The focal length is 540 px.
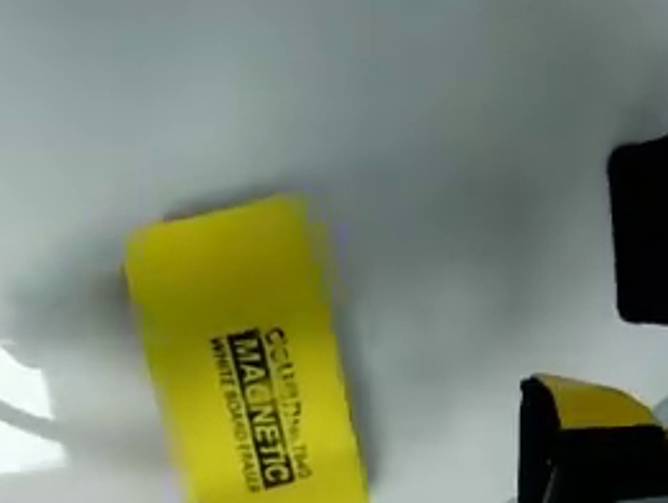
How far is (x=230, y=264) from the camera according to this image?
0.137 meters

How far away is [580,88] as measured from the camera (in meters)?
0.196

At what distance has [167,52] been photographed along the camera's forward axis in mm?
153

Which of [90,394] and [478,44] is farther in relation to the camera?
[478,44]

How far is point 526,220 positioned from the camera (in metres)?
0.188

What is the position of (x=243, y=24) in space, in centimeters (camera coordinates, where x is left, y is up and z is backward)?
(2.8, 7.3, -16.0)

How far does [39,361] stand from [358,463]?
0.099m

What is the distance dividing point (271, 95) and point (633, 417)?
135 millimetres

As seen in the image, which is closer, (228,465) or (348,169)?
(228,465)

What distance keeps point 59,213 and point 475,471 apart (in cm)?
16.9

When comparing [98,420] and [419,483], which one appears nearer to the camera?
[98,420]

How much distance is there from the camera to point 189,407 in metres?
0.134

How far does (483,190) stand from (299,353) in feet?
0.287

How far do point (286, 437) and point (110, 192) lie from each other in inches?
3.45

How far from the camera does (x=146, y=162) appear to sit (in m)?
0.152

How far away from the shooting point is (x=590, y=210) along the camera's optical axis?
7.73 inches

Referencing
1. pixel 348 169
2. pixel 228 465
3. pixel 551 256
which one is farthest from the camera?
pixel 551 256

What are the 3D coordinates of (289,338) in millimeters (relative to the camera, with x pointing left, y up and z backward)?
(11, -23, -140)

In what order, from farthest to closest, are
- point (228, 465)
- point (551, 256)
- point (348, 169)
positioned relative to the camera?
point (551, 256) → point (348, 169) → point (228, 465)

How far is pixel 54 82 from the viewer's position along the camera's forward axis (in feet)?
0.472

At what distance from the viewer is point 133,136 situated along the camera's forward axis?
151 millimetres

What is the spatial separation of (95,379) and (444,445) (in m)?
0.119

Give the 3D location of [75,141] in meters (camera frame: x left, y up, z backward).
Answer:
(0.078, 0.032, -0.146)
